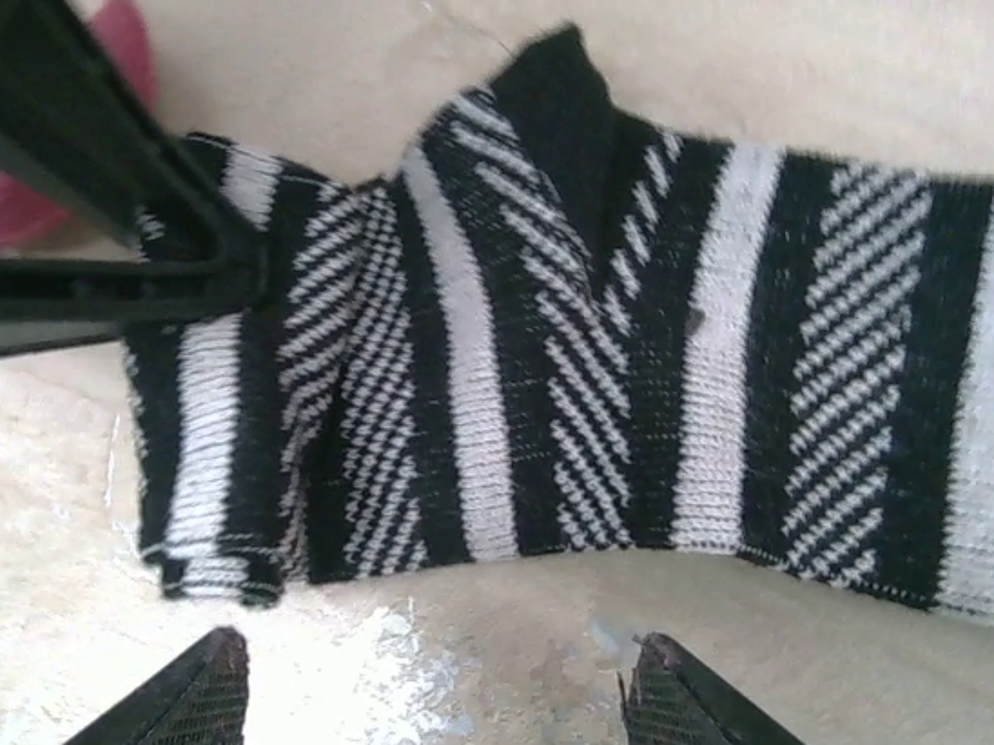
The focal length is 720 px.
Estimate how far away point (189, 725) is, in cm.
7.8
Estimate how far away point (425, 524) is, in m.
0.137
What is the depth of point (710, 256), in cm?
13.0
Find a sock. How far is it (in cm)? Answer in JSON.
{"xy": [594, 327], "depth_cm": 13.1}
